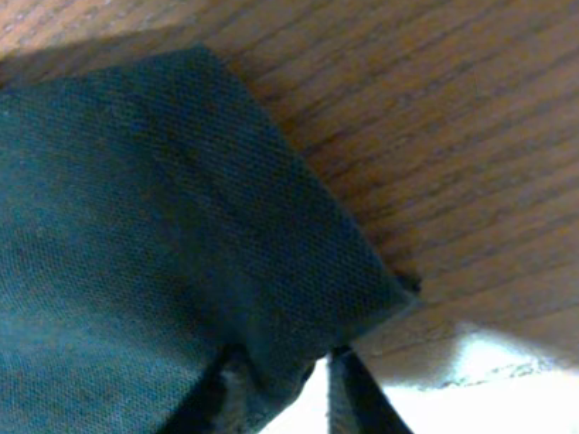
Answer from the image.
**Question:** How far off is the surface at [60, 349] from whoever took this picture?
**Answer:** ~102 millimetres

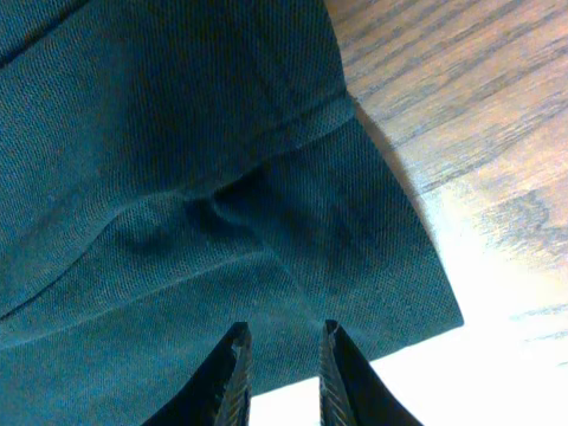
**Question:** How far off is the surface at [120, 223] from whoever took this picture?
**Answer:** ~120 millimetres

